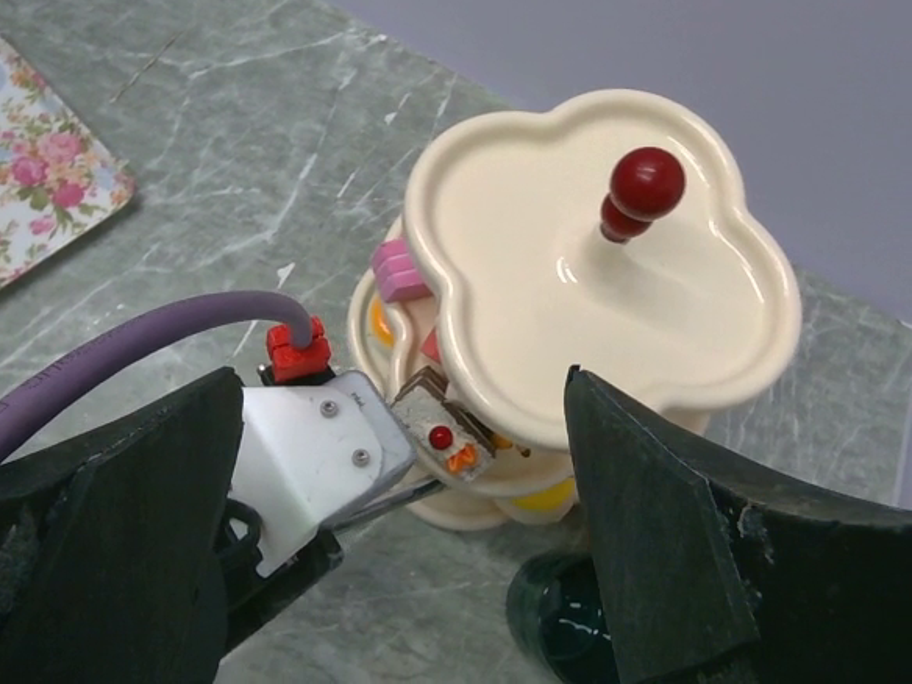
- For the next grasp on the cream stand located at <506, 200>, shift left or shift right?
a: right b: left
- a
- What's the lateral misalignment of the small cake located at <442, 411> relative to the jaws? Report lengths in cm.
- 1.5 centimetres right
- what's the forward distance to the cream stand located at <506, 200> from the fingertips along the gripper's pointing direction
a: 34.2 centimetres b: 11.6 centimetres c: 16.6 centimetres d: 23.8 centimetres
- c
